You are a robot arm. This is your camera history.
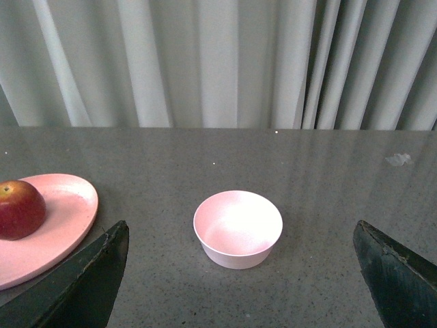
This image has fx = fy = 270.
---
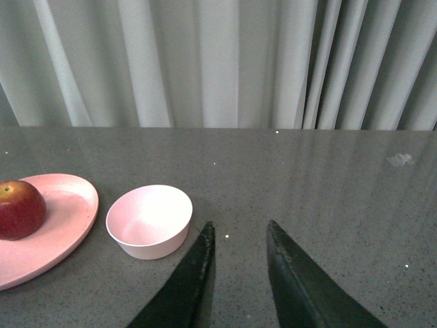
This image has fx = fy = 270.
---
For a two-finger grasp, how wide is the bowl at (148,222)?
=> About 12.1 cm
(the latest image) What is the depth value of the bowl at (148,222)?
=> About 42.7 cm
